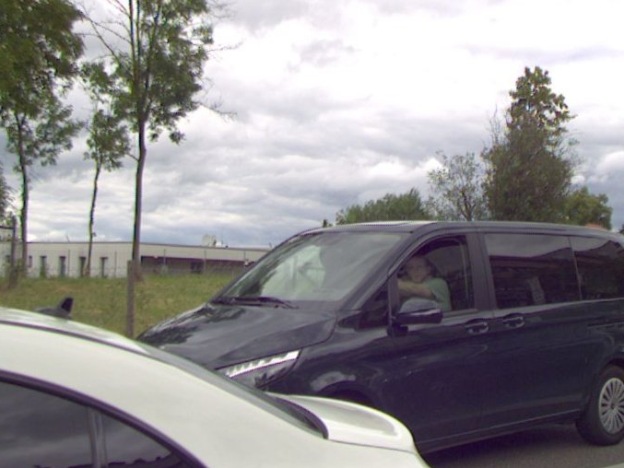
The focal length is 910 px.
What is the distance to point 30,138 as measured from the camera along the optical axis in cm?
3998

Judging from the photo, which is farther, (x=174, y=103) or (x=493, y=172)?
(x=493, y=172)

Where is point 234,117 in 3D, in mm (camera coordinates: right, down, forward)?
(-2874, -4192, 34508)

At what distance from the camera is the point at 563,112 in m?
64.6

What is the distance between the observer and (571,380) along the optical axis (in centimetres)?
739

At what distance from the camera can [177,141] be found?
3270 cm

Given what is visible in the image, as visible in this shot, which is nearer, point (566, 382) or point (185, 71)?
point (566, 382)

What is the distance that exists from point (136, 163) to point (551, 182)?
33951 mm

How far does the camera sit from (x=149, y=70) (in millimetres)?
33333

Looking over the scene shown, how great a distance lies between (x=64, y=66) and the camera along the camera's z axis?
96.9ft

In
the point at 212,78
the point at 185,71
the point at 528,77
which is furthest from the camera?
the point at 528,77

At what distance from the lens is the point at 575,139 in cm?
6513

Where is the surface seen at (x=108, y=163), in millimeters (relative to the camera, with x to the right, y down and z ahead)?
(-9029, -2992, 41050)

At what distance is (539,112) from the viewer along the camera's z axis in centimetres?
6514

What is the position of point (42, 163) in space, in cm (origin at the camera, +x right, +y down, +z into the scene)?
(-1155, -288, 3970)

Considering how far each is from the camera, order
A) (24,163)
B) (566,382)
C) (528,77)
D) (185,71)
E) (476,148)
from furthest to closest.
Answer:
(528,77)
(476,148)
(24,163)
(185,71)
(566,382)

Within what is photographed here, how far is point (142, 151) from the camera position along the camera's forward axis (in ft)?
109

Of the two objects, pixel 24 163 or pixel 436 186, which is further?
pixel 436 186

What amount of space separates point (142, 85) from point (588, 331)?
30018 millimetres

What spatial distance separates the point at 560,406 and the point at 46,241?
6447cm

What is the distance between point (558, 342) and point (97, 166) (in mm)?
35781

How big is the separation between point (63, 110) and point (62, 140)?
4.19 feet

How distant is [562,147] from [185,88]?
40824mm
